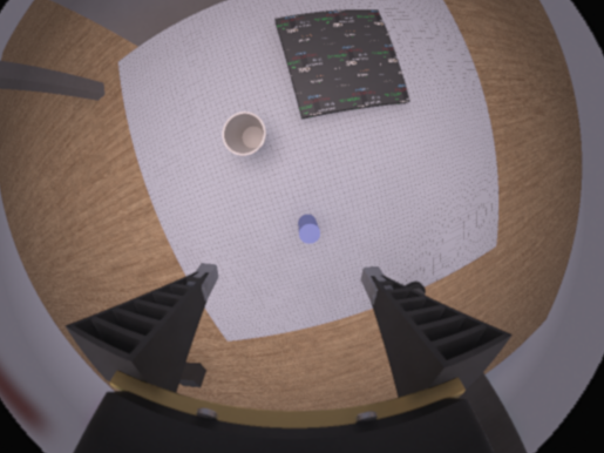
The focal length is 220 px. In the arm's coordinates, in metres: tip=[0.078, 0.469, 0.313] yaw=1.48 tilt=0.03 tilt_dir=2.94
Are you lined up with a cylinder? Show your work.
Cylinder: at (309, 229)
Going straight down, the gripper lands at: (290, 180)
Offset right in the image ≈ 0.036 m
Offset up in the image ≈ -0.083 m
Image right, in the arm's axes = (cos(yaw), sin(yaw)) = (cos(1.48), sin(1.48)) = (0.091, 0.996)
Image up, in the arm's axes = (-sin(yaw), cos(yaw)) = (-0.996, 0.091)
Move = offset right × image right + offset up × image up = 0.036 × (0.091, 0.996) + (-0.083) × (-0.996, 0.091) = (0.086, 0.028) m
New position = tip + move = (0.078, 0.469) + (0.086, 0.028) = (0.164, 0.497) m
Distance to move = √(0.086² + 0.028²) = 0.090 m
Lined up (within 0.02 m)? 0.090 ≥ 0.02, so no
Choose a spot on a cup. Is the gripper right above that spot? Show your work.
Cup: at (244, 133)
Going straight down, the gripper lands at: (290, 180)
Offset right in the image ≈ -0.097 m
Offset up in the image ≈ 0.100 m
Image right, in the arm's axes = (cos(yaw), sin(yaw)) = (cos(1.48), sin(1.48)) = (0.091, 0.996)
Image up, in the arm's axes = (-sin(yaw), cos(yaw)) = (-0.996, 0.091)
Move = offset right × image right + offset up × image up = -0.097 × (0.091, 0.996) + 0.100 × (-0.996, 0.091) = (-0.108, -0.088) m
New position = tip + move = (0.078, 0.469) + (-0.108, -0.088) = (-0.030, 0.381) m
Distance to move = √((-0.108)² + (-0.088)²) = 0.139 m
Lined up (within 0.02 m)? 0.139 ≥ 0.02, so no
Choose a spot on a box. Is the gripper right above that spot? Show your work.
Box: at (340, 61)
Going straight down, the gripper lands at: (290, 180)
Offset right in the image ≈ 0.097 m
Offset up in the image ≈ 0.256 m
Image right, in the arm's axes = (cos(yaw), sin(yaw)) = (cos(1.48), sin(1.48)) = (0.091, 0.996)
Image up, in the arm's axes = (-sin(yaw), cos(yaw)) = (-0.996, 0.091)
Move = offset right × image right + offset up × image up = 0.097 × (0.091, 0.996) + 0.256 × (-0.996, 0.091) = (-0.246, 0.120) m
New position = tip + move = (0.078, 0.469) + (-0.246, 0.120) = (-0.168, 0.589) m
Distance to move = √((-0.246)² + 0.120²) = 0.274 m
Lined up (within 0.02 m)? 0.274 ≥ 0.02, so no
